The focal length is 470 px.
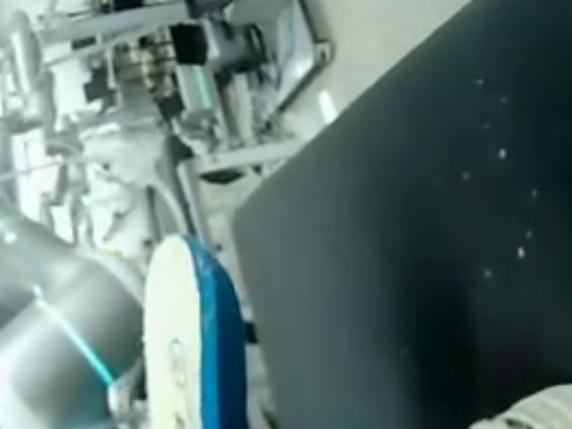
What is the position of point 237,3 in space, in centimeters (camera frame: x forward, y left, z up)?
(171.4, 15.9, 85.2)

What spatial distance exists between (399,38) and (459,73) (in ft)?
4.142

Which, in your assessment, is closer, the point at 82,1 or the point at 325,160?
the point at 325,160

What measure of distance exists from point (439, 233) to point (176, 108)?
3165 millimetres

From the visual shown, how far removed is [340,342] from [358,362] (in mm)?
32

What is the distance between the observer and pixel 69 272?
358mm

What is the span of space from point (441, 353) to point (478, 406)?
41 mm

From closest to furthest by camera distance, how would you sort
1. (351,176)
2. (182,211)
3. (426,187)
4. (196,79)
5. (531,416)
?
1. (531,416)
2. (426,187)
3. (351,176)
4. (182,211)
5. (196,79)

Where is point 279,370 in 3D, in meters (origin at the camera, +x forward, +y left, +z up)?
(0.605, 0.006, -0.211)

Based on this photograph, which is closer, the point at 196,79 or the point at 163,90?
the point at 196,79

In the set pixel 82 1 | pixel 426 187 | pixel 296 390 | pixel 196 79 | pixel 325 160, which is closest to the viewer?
pixel 426 187

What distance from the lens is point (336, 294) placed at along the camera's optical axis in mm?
388

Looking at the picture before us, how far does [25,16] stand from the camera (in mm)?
1569

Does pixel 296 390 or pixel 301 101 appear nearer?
pixel 296 390

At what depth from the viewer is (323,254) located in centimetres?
39.7

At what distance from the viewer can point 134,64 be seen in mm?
3620

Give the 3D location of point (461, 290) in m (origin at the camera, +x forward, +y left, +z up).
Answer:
(0.229, -0.093, -0.036)

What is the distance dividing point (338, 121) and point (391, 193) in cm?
7.4

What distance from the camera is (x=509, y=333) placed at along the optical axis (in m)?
0.197

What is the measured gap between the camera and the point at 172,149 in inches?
51.07

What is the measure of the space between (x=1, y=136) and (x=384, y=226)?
1.360 metres

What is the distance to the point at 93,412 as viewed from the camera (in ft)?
1.047

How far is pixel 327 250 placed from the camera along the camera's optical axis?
389 millimetres
